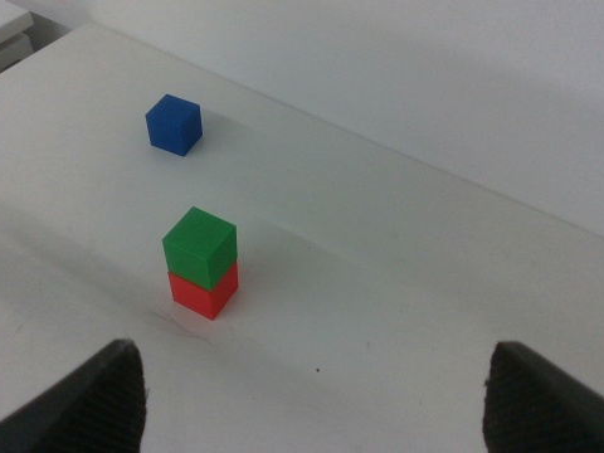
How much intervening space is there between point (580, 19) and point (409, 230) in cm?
27.7

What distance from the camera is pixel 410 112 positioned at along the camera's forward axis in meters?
0.721

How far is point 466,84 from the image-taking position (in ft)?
2.150

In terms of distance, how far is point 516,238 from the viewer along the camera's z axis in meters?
0.685

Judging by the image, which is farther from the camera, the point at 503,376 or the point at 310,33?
the point at 310,33

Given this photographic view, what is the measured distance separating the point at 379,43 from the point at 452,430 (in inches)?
17.10

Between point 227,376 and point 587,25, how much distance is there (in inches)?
18.89

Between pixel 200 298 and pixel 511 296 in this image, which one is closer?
pixel 200 298

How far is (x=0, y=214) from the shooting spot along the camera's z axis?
65.7 centimetres

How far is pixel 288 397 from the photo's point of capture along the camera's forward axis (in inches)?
21.29

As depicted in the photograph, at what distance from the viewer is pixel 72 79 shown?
817 mm

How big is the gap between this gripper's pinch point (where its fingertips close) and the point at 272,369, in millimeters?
453

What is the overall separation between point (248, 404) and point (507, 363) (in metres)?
0.455

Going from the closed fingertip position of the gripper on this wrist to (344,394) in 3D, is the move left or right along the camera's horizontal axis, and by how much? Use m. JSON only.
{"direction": "right", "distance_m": 0.037}

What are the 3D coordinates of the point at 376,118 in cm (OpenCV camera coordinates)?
(9.9, -14.2, 75.6)

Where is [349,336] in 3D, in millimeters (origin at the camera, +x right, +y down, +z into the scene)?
(48, 113, 585)

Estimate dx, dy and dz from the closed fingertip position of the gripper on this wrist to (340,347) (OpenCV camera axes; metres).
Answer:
(0.035, 0.091, 0.459)

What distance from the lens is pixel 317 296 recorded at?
2.017 feet

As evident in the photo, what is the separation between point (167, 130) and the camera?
71.0cm

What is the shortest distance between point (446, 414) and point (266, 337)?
0.614ft

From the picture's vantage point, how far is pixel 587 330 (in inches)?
24.02

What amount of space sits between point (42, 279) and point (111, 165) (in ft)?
0.585

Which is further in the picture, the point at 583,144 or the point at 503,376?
the point at 583,144

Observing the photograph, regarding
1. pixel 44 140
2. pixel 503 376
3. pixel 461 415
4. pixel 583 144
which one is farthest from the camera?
pixel 44 140

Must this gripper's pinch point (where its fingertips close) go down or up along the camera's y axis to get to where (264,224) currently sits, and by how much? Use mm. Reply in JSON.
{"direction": "up", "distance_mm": 34}

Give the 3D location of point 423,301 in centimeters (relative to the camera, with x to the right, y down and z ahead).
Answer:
(13.1, 8.1, 62.0)

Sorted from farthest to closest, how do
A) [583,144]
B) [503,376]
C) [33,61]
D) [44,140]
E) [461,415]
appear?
1. [33,61]
2. [44,140]
3. [583,144]
4. [461,415]
5. [503,376]
